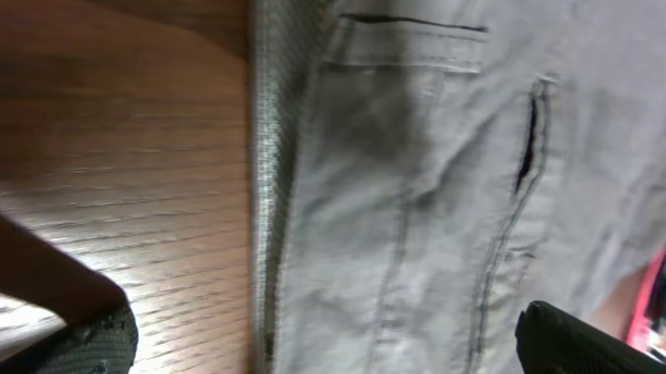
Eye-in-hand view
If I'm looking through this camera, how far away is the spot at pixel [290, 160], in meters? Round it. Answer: 0.11 m
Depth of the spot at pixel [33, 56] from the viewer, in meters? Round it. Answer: 0.07 m
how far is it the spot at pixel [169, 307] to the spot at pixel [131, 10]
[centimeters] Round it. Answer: 7 cm
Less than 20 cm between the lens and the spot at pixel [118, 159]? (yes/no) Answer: Yes
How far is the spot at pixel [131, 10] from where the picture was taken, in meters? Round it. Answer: 0.08 m
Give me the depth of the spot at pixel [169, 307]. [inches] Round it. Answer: 4 in
